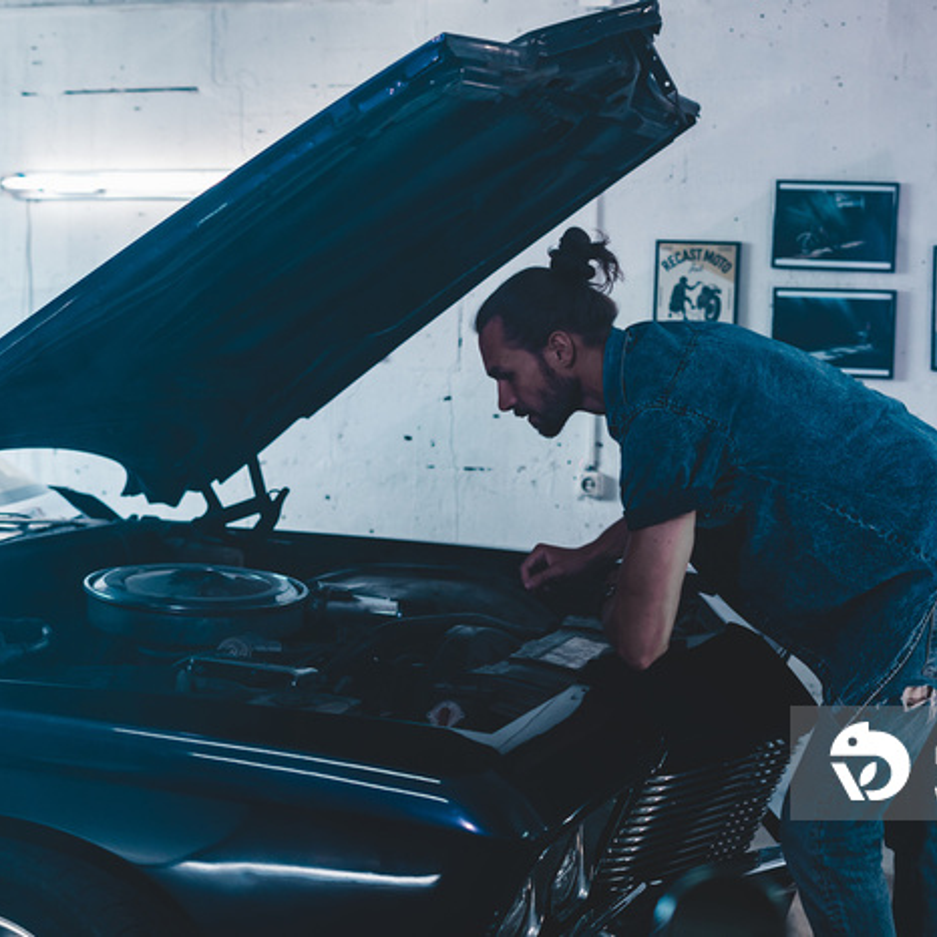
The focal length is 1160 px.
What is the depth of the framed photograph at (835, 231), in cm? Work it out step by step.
Opposite edges: (772, 226), (897, 226)
Actual size ≈ 38.0 cm
Size in pixels = 897 - 772 = 125 px
Depth = focal length * actual size / size in pixels = 1160 * 38.0 / 125 = 352.6 cm
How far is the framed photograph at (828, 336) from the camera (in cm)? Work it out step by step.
Opposite edges: (771, 332), (895, 332)
Actual size ≈ 37.9 cm
Size in pixels = 895 - 771 = 124 px
Depth = focal length * actual size / size in pixels = 1160 * 37.9 / 124 = 354.5 cm
